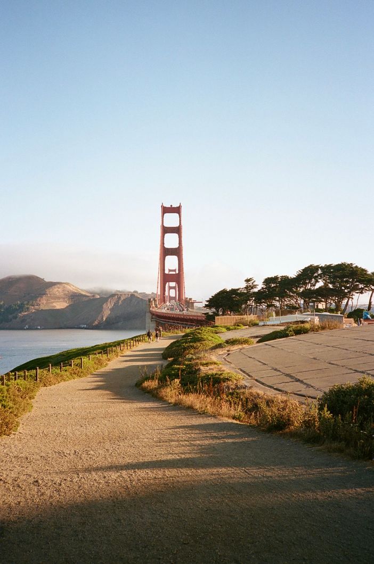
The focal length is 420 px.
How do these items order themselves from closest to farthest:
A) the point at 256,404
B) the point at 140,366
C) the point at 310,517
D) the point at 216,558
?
the point at 216,558, the point at 310,517, the point at 256,404, the point at 140,366

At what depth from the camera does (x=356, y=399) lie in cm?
653

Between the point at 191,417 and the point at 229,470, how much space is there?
11.0 feet

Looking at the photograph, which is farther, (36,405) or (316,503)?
(36,405)

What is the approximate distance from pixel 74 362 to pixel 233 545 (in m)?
17.6

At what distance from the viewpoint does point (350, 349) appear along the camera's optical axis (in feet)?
40.2

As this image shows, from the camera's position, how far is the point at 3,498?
4.35m

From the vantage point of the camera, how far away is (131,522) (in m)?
3.67

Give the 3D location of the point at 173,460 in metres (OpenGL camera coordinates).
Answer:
(-0.17, -2.29, -5.40)

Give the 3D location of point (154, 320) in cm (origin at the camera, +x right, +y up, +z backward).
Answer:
(-533, -639, -6962)

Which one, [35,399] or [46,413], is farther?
[35,399]

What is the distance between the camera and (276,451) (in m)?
5.69

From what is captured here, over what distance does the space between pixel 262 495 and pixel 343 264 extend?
56650mm

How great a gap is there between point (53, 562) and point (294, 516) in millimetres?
2012

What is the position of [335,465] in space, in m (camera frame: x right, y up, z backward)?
(1.76, -2.18, -4.98)

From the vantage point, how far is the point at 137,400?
35.1 ft

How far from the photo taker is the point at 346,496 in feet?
13.5

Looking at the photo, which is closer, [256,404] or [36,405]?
[256,404]

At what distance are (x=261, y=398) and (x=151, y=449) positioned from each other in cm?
309

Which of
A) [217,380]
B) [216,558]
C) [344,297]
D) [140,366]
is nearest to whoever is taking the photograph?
[216,558]

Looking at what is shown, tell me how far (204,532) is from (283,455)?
2.31 m

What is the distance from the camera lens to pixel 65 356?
31.0 meters

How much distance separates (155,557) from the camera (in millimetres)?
3150
